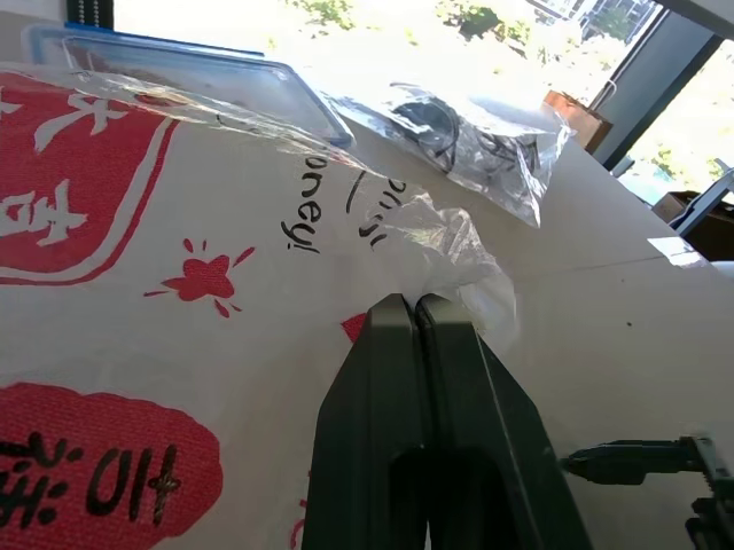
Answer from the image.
Say the depth of point (454, 110). Tell me briefly.
=> Roughly 567 millimeters from the viewpoint.
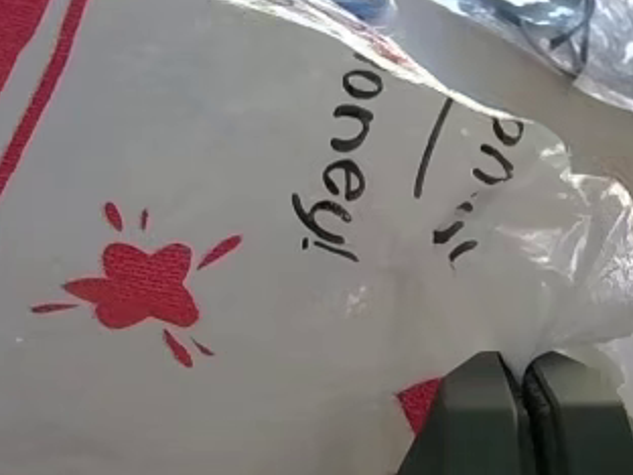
Say the depth of point (627, 68). Tell me briefly.
=> Roughly 499 millimeters from the viewpoint.
